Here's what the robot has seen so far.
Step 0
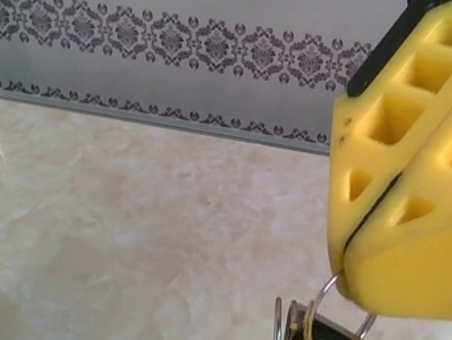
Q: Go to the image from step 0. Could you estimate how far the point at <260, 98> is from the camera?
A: Approx. 69.0 centimetres.
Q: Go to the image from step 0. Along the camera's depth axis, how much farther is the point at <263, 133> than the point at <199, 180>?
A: Approx. 15.4 centimetres.
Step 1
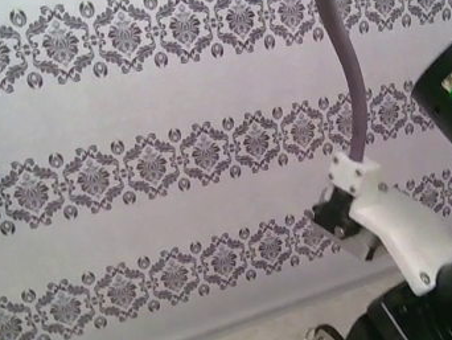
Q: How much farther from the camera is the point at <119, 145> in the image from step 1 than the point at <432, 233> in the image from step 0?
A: 46.4 centimetres.
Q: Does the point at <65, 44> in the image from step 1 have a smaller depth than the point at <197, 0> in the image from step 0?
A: Yes.
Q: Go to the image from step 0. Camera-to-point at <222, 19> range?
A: Approx. 64.0 centimetres.
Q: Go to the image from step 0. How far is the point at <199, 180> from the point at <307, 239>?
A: Approx. 13.8 centimetres.
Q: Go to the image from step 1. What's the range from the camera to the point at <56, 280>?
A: Approx. 55.6 centimetres.
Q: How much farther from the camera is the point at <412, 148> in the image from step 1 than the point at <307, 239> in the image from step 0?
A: 16.3 centimetres.
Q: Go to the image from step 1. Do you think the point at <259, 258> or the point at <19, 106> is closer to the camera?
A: The point at <19, 106>.
